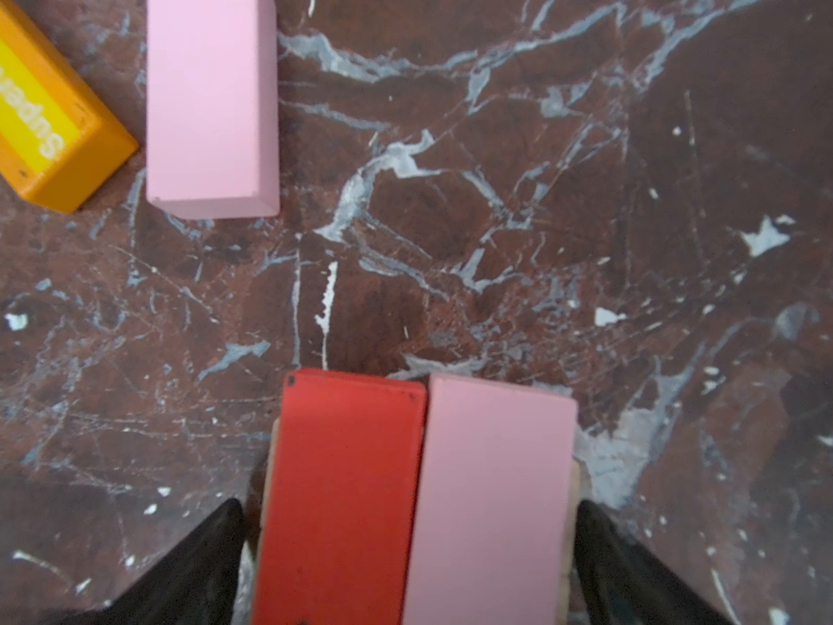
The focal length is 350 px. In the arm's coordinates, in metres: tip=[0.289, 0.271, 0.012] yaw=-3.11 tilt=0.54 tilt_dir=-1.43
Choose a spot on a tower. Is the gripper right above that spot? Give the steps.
Tower: pixel (350, 487)
Going straight down, the gripper lands at: (401, 516)
Gap right in the image ≈ -0.008 m
Gap up in the image ≈ 0.016 m
Image right, in the arm's axes = (cos(yaw), sin(yaw)) = (cos(-3.11), sin(-3.11)) = (-1.000, -0.032)
Image up, in the arm's axes = (-sin(yaw), cos(yaw)) = (0.032, -1.000)
Move = gap right × image right + gap up × image up = -0.008 × (-1.000, -0.032) + 0.016 × (0.032, -1.000) = (0.009, -0.016) m
Target = tip + move = (0.289, 0.271) + (0.009, -0.016) = (0.298, 0.255) m
Length of the move = √(0.009² + (-0.016)²) = 0.018 m
Lined up (within 0.02 m)? 0.018 < 0.02, so yes
